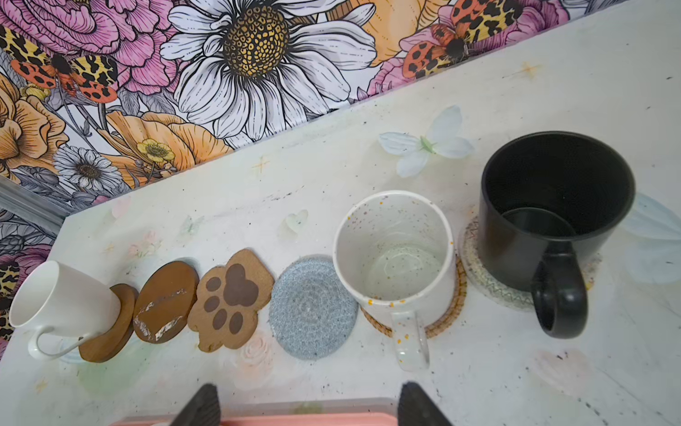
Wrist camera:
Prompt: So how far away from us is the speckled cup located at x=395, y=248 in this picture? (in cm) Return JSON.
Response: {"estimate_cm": 32.2}

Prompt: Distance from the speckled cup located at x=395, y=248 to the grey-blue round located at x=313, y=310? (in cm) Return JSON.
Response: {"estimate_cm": 10.8}

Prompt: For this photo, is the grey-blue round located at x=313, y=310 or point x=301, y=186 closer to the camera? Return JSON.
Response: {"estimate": "grey-blue round located at x=313, y=310"}

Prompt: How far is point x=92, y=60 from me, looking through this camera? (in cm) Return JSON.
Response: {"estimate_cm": 41.5}

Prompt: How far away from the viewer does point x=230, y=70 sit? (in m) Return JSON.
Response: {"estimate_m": 0.447}

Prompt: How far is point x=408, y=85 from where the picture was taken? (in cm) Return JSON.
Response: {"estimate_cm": 46.3}

